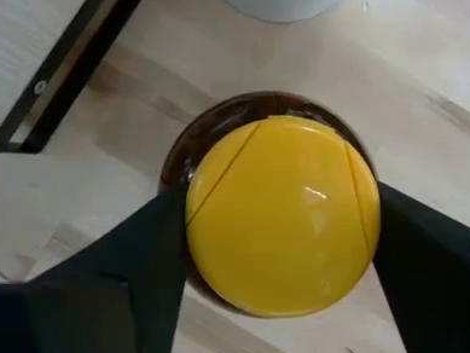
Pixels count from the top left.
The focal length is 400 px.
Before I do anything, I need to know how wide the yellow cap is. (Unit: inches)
1.7 in.

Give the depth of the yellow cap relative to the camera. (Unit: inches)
3.5 in.

